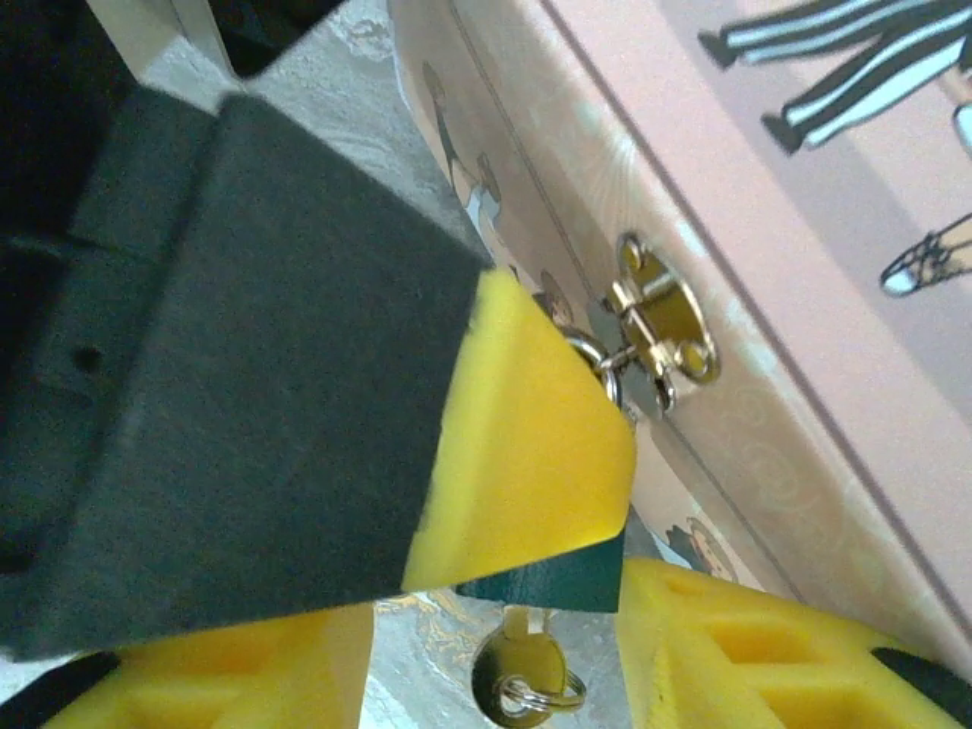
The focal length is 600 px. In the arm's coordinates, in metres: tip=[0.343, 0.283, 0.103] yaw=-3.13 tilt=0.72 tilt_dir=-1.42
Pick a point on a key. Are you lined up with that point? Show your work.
Key: pixel (520, 681)
Where the gripper would land if lowered straight down: (494, 589)
Error right in the image ≈ 0.003 m
Error up in the image ≈ -0.014 m
Image right, in the arm's axes = (cos(yaw), sin(yaw)) = (cos(-3.13), sin(-3.13)) = (-1.000, -0.012)
Image up, in the arm's axes = (-sin(yaw), cos(yaw)) = (0.012, -1.000)
Move = error right × image right + error up × image up = 0.003 × (-1.000, -0.012) + (-0.014) × (0.012, -1.000) = (-0.003, 0.014) m
New position = tip + move = (0.343, 0.283) + (-0.003, 0.014) = (0.340, 0.297) m
Length of the move = √((-0.003)² + 0.014²) = 0.014 m
Lined up (within 0.02 m)? 0.014 < 0.02, so yes
